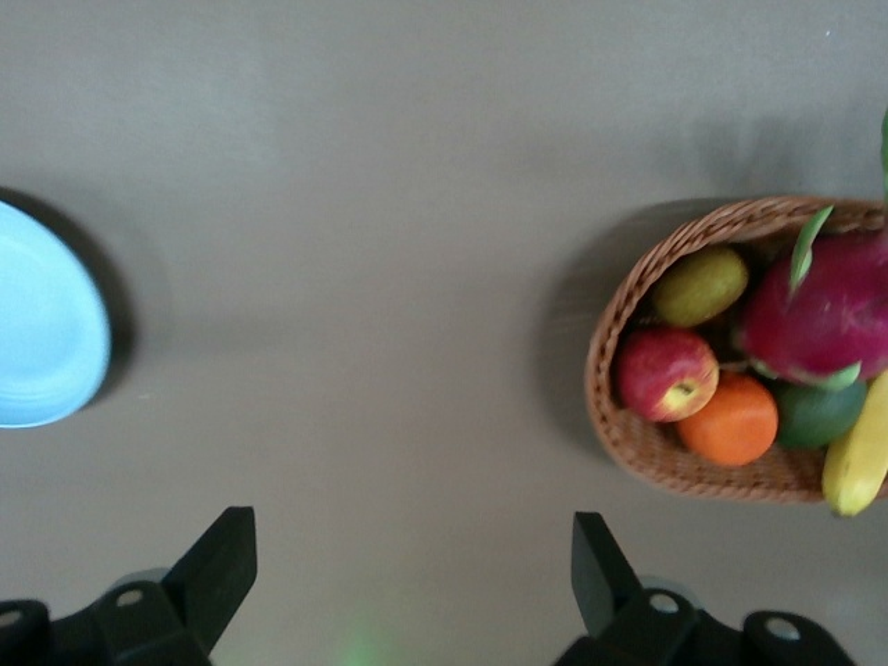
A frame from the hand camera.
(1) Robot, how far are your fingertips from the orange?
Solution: About 0.33 m.
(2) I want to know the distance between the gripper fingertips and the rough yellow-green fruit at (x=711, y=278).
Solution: About 0.30 m.
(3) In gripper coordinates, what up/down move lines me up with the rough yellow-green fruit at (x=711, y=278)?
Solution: 0.09 m up.
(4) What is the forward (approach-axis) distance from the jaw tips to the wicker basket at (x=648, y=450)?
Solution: About 0.28 m.
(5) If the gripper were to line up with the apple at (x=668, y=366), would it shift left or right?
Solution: Right.
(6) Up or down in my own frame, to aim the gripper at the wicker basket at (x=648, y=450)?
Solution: Down.
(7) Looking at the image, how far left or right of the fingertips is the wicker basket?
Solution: 0.18 m to the right.
